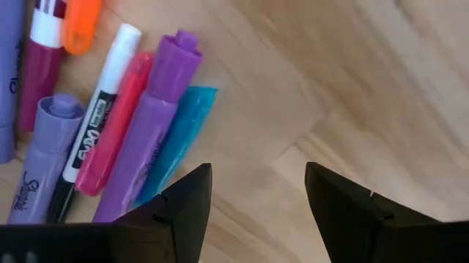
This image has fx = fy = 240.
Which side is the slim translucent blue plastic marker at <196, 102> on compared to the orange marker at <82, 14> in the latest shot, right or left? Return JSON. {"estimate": "right"}
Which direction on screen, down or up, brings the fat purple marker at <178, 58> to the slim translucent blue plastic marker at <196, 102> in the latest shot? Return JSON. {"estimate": "down"}
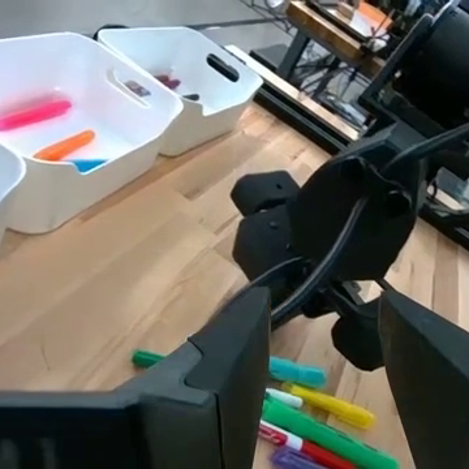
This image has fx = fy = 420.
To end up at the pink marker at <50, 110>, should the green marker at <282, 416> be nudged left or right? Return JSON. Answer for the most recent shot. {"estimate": "left"}
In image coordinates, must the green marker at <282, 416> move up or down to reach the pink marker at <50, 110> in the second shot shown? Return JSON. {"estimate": "up"}
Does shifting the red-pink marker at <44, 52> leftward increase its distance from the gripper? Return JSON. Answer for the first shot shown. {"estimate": true}
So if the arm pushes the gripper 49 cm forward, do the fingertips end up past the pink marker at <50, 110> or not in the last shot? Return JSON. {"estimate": true}
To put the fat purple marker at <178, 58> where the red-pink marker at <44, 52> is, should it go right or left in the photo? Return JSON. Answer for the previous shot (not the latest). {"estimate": "left"}
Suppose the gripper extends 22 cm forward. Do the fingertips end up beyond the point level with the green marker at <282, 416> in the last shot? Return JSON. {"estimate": true}
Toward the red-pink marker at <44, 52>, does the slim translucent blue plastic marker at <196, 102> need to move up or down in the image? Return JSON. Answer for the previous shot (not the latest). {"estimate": "up"}
